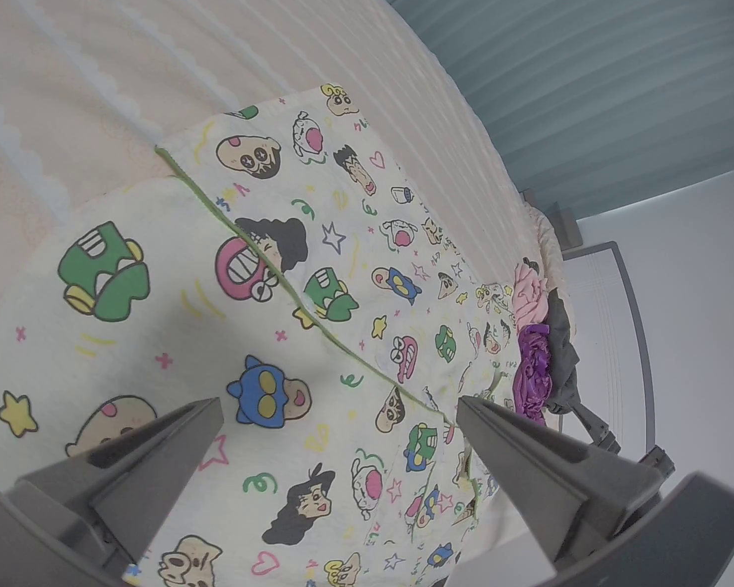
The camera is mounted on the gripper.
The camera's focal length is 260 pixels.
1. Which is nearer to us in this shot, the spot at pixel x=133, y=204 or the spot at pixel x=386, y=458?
the spot at pixel x=133, y=204
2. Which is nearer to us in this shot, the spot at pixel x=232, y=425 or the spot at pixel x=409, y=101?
the spot at pixel x=232, y=425
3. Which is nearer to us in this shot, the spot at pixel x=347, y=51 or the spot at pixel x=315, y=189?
the spot at pixel x=315, y=189
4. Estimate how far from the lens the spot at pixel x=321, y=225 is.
200 mm
